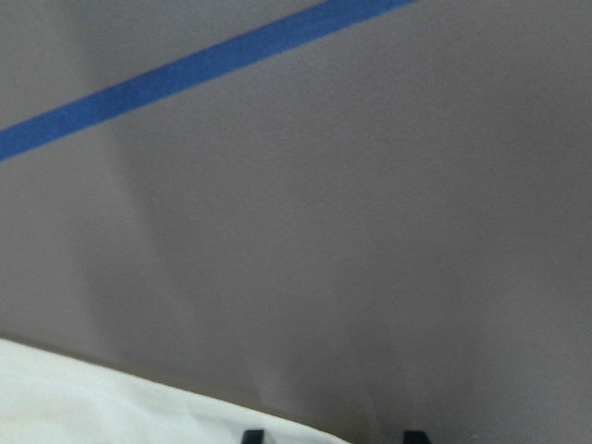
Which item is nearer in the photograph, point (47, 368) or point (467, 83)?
point (467, 83)

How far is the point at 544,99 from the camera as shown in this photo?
13.7 centimetres

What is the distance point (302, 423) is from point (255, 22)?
14.1 centimetres

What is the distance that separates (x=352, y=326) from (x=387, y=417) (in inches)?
1.39

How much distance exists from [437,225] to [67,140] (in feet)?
0.43

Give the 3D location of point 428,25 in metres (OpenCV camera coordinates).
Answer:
(0.042, -0.063, 0.137)

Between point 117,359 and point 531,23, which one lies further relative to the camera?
point 117,359

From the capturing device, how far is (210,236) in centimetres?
15.1

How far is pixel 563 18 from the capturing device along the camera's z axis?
0.13 m

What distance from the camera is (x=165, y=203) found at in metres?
0.15

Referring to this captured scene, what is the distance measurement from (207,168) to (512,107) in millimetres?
103

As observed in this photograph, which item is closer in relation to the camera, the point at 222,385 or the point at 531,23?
the point at 531,23

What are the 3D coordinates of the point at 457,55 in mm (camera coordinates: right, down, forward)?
(52, -53, 137)

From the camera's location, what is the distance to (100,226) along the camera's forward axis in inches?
6.05

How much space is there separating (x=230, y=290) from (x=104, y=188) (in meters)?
0.06

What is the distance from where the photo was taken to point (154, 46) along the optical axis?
145 millimetres

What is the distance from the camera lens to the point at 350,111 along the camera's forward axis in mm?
142

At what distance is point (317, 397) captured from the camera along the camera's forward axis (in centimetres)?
15.4

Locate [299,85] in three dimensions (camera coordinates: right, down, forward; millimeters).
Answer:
(1, -45, 143)

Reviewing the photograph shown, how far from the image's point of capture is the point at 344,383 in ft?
0.50

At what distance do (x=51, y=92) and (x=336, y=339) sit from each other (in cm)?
13.3
